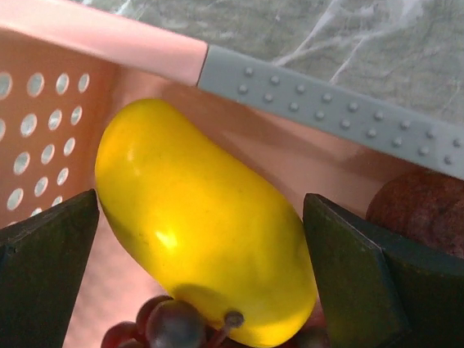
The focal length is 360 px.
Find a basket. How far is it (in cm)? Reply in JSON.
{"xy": [55, 61], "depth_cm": 12.2}
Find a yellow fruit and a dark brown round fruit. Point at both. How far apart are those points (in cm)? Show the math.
Yellow fruit: at (206, 223), depth ≈ 12.4 cm
Dark brown round fruit: at (435, 209), depth ≈ 12.6 cm
Gap in the image plane ≈ 8.2 cm
Depth gap = 12.6 - 12.4 = 0.2 cm
Distance = √(gap in the image plane² + depth gap²) = √(8.2² + 0.2²) = 8.2 cm
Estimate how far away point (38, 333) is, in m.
0.100
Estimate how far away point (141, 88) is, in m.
0.170
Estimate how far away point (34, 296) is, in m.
0.097
